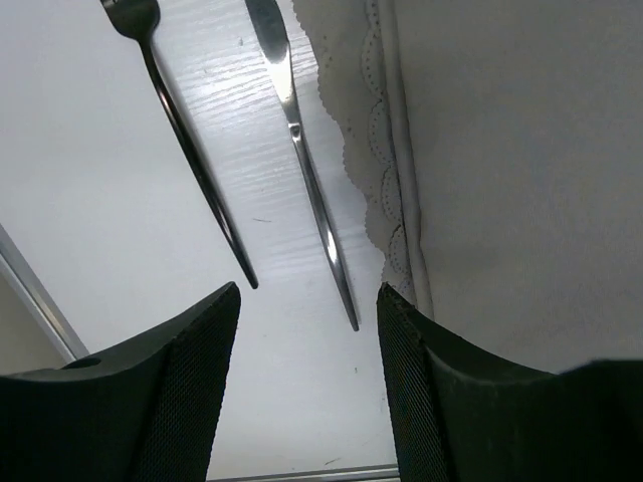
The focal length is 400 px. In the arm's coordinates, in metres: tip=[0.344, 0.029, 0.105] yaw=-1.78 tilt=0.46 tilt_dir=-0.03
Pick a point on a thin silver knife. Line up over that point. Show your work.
Thin silver knife: pixel (266, 17)
Where the gripper would land: (325, 207)
Gap right in the image ≈ -0.030 m
Gap up in the image ≈ 0.098 m
Image right, in the arm's axes = (cos(yaw), sin(yaw)) = (cos(-1.78), sin(-1.78)) = (-0.208, -0.978)
Image up, in the arm's axes = (-sin(yaw), cos(yaw)) = (0.978, -0.208)
Move = gap right × image right + gap up × image up = -0.030 × (-0.208, -0.978) + 0.098 × (0.978, -0.208) = (0.102, 0.009) m
New position = tip + move = (0.344, 0.029) + (0.102, 0.009) = (0.446, 0.038) m
Length of the move = √(0.102² + 0.009²) = 0.102 m
Already lined up (within 0.02 m)? 0.102 ≥ 0.02, so no
